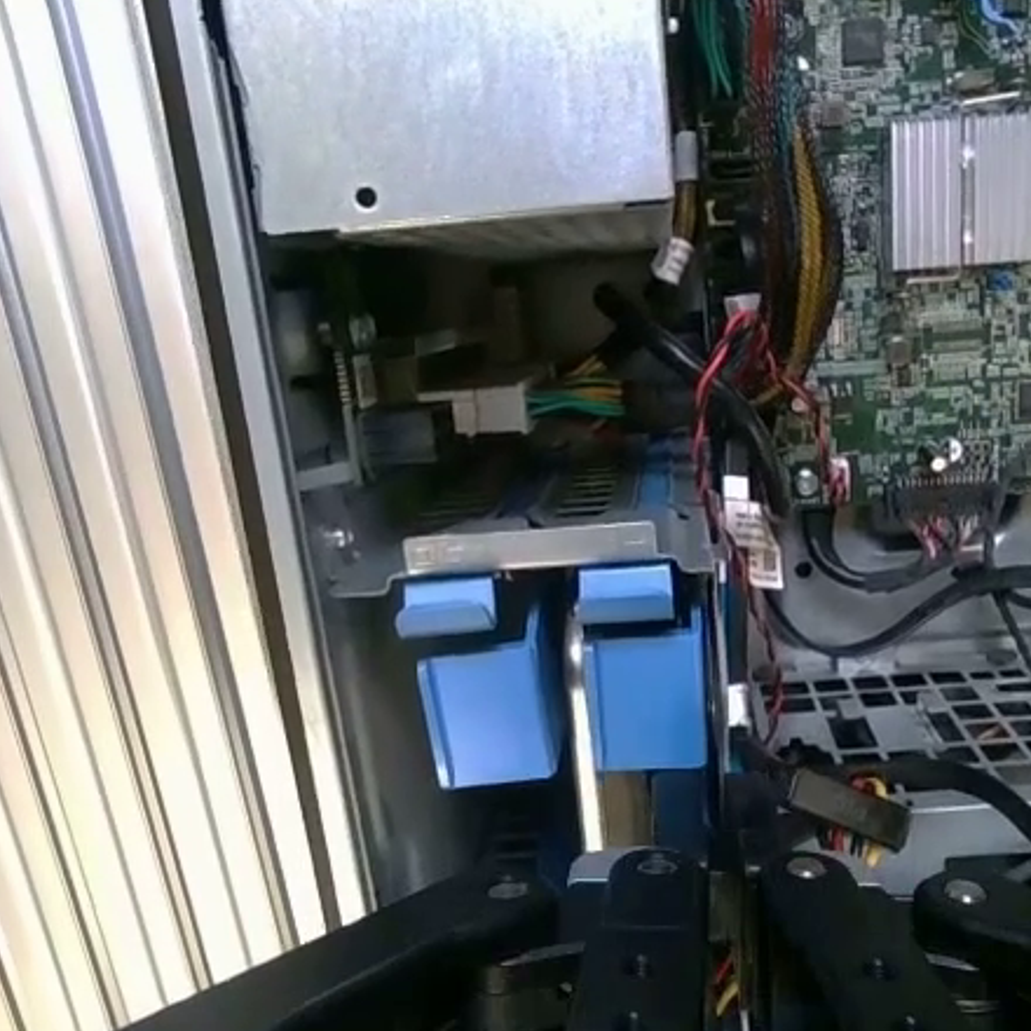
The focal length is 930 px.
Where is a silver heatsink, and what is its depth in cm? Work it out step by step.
Position in the image: (961, 169)
Edges: (965, 113), (965, 265)
Size in pixels = 265 - 113 = 152 px
Actual size ~ 4.2 cm
Depth = focal length * actual size / size in pixels = 930 * 4.2 / 152 = 25.7 cm
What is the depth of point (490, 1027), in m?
0.10
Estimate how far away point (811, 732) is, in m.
0.29
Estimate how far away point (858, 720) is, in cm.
29.0
